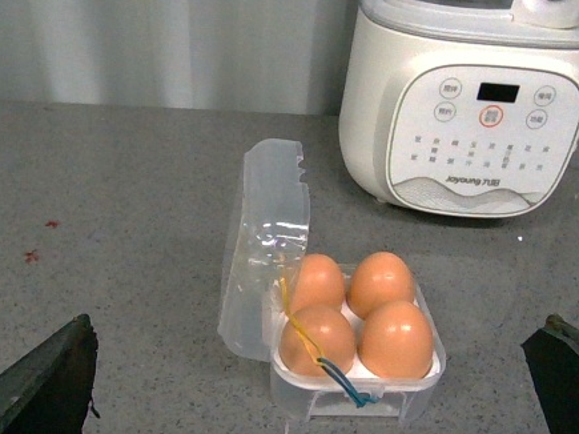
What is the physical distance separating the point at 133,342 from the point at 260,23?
0.468 meters

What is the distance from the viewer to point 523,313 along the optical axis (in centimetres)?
40.5

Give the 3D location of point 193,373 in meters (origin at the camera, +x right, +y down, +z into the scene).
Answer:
(-0.059, 0.096, 0.323)

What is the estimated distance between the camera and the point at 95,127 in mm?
642

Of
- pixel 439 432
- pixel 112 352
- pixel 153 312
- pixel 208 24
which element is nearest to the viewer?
pixel 439 432

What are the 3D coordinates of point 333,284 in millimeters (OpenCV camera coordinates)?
(27, 42, 331)

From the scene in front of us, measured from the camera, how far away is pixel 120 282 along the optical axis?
39.1cm

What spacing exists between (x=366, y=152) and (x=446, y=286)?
0.452 feet

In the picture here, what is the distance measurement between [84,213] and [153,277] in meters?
0.118

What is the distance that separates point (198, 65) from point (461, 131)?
0.383 meters

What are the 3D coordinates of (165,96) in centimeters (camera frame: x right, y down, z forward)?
(-16.8, -16.3, 71.4)

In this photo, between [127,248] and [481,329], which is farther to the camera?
[127,248]

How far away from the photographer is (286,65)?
69.3cm

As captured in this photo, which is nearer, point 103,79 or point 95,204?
point 95,204

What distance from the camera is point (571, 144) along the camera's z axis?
44.3 centimetres

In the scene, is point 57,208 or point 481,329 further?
point 57,208

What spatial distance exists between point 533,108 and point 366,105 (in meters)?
0.133

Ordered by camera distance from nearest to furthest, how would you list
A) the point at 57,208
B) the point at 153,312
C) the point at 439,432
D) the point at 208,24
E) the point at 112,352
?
1. the point at 439,432
2. the point at 112,352
3. the point at 153,312
4. the point at 57,208
5. the point at 208,24

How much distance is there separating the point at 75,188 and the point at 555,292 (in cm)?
43.7

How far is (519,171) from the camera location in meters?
0.452

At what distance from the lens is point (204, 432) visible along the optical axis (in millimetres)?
290

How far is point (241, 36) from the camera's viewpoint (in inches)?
26.85

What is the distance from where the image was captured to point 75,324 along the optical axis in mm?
92
